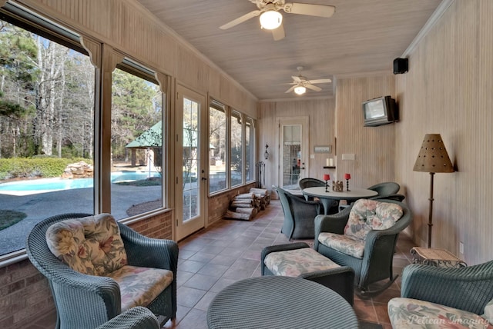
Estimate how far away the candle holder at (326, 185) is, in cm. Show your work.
Opposite edges: (326, 173), (326, 192)
Real size ≈ 28.5 cm
Size in pixels = 192 - 173 = 19 px
Focal length ≈ 260 px
Depth = focal length × real size / size in pixels = 260 × 28.5 / 19 = 390.0 cm
